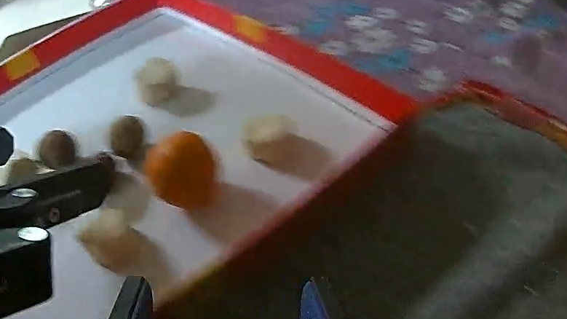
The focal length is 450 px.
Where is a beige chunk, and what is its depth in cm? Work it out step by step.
Position in the image: (266, 137)
Opposite edges: (241, 139), (292, 139)
Size in the image = 292 - 241 = 51 px
Physical size ≈ 2.6 cm
Depth = focal length × physical size / size in the image = 450 × 2.6 / 51 = 22.9 cm
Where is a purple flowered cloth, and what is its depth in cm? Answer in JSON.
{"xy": [423, 15], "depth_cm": 32.1}
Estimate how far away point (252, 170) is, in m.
0.23
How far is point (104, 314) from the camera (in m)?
0.19
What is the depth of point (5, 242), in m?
0.10
